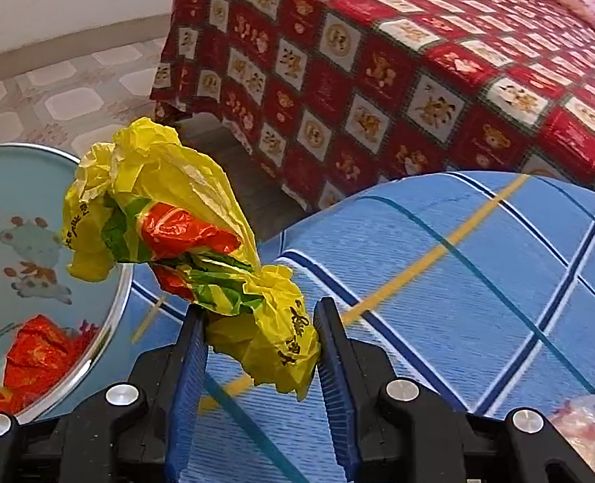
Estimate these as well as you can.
Q1. From the camera's point of view, is the blue checked tablecloth at (468, 307) or the crumpled yellow plastic bag at (186, 252) farther away?
A1. The blue checked tablecloth

Q2. From the camera's point of view, is the spot at pixel (80, 76) or the spot at pixel (383, 162) farther away?
A2. The spot at pixel (80, 76)

Q3. From the camera's point of view, is the spot at pixel (440, 131) or the spot at pixel (26, 25) farther away?
A3. The spot at pixel (26, 25)

Q4. From the camera's point of view, is the spot at pixel (131, 88) or the spot at pixel (515, 349) farther away?
A4. The spot at pixel (131, 88)

Q5. How far into the scene is the spot at pixel (305, 465), counting from the camera in centimeters?
A5. 15.0 cm

Q6. Say how far the crumpled yellow plastic bag at (186, 252) is from the spot at pixel (440, 131). Answer in centimeters.
A6. 56.0 cm

Q7. Could you tell me how far apart the blue checked tablecloth at (468, 307) and the spot at pixel (383, 162) really are in centimeters?
A7. 51.0 cm

Q8. So how far is the spot at pixel (515, 349) from the spot at pixel (305, 465) in centimeters?
A8. 13.6 cm

